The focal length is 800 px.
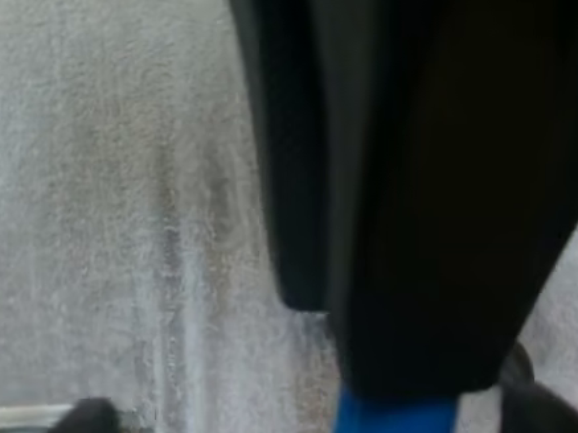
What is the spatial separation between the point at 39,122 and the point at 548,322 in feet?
0.871

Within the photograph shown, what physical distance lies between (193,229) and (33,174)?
0.302 feet

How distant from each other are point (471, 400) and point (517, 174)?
260 mm

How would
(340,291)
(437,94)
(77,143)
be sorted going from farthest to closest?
(77,143)
(340,291)
(437,94)

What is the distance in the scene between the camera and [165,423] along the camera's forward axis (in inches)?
13.36

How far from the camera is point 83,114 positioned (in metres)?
0.412

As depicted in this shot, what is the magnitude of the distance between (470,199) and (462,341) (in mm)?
23

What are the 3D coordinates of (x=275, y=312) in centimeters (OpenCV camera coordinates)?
(-0.6, 4.2, 35.2)

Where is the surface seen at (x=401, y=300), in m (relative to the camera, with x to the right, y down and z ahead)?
(0.013, 0.010, 0.093)

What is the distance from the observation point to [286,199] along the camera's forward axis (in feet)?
0.375

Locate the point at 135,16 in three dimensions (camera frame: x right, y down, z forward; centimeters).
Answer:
(-8.3, -10.8, 43.2)

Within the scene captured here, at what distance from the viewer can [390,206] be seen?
0.276 ft

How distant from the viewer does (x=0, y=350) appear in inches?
14.44

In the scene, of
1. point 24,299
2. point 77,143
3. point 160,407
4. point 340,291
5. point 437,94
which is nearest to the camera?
point 437,94

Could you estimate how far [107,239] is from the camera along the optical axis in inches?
14.98

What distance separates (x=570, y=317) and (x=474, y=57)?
283 mm

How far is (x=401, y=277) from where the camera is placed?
91 millimetres

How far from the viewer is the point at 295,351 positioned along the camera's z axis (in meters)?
0.343

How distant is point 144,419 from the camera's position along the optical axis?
341 mm

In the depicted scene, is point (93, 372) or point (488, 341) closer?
point (488, 341)

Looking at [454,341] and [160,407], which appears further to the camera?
[160,407]

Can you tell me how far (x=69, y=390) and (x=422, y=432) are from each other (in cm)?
27.0

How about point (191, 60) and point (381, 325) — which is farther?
point (191, 60)
